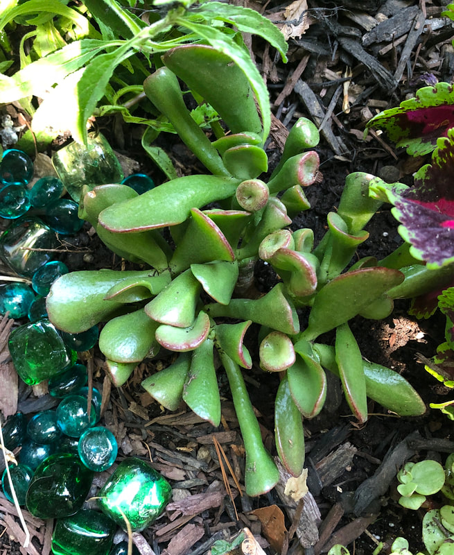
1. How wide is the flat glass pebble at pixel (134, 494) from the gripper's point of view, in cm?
approx. 3.0cm
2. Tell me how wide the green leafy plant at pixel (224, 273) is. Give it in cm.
approx. 17.7cm
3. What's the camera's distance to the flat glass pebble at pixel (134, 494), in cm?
approx. 31.3cm
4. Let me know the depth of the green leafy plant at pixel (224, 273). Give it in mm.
approx. 294mm
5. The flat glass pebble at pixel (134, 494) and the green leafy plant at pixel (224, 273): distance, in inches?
approx. 4.3in
